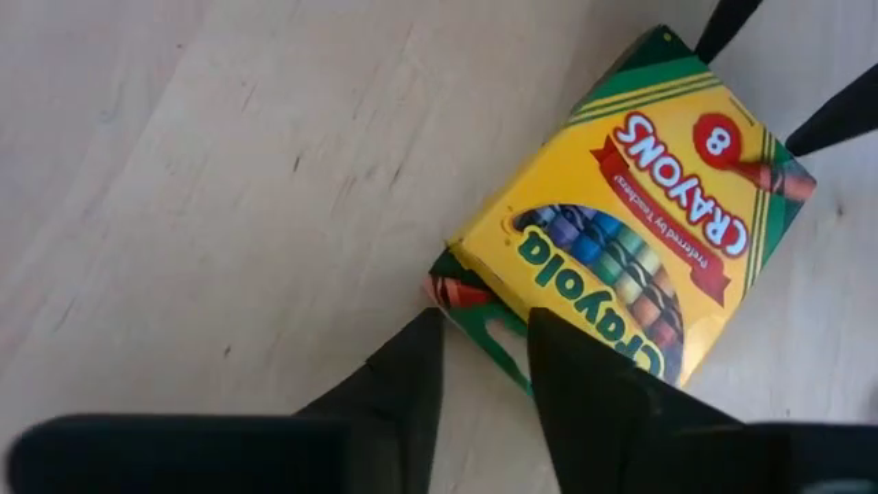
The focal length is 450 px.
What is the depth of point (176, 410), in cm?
9.4
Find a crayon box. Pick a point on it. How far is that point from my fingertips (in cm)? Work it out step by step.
Where the fingertips would meet: pixel (483, 329), depth ~ 11.0 cm
Crayon box: pixel (626, 235), depth ~ 11.7 cm
Forward = object depth - fingertip depth = 11.7 - 11.0 = 0.7 cm
Right of the fingertips ~ 3.9 cm
Down from the fingertips ~ -2.3 cm
Total distance = sqrt(forward**2 + right**2 + down**2) = sqrt(0.7**2 + 3.9**2 + (-2.3)**2) = 4.6 cm
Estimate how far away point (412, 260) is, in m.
0.112
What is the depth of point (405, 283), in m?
0.111
